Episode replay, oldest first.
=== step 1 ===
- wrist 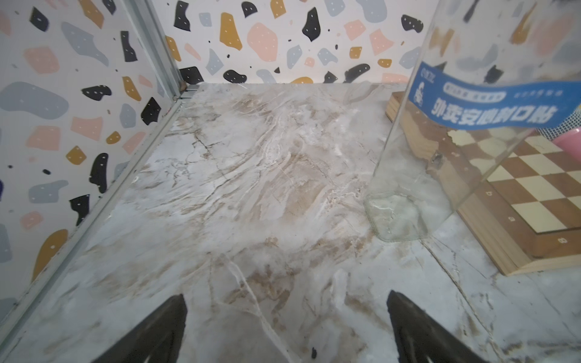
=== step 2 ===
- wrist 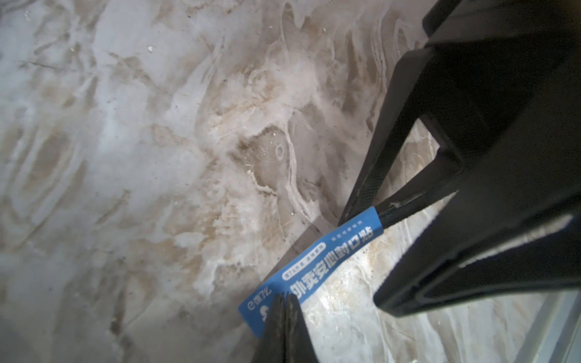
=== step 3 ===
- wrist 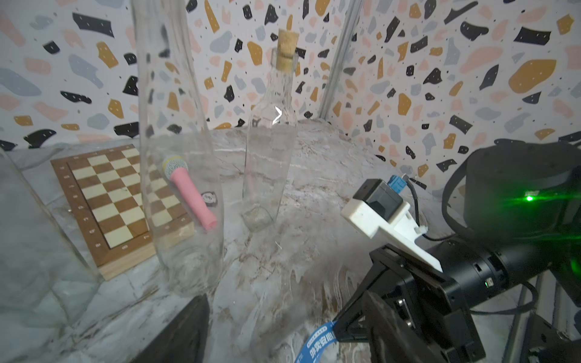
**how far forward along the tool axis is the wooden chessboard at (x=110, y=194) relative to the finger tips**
Roughly 21.7 centimeters ahead of the tips.

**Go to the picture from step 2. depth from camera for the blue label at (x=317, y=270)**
It's 9.9 centimeters away.

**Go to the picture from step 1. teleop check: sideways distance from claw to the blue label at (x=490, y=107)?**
Just about 9.3 centimeters right.

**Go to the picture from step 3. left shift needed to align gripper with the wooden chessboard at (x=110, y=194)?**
Yep

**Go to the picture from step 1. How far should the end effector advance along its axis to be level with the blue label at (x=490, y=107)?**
About 3.6 centimeters.

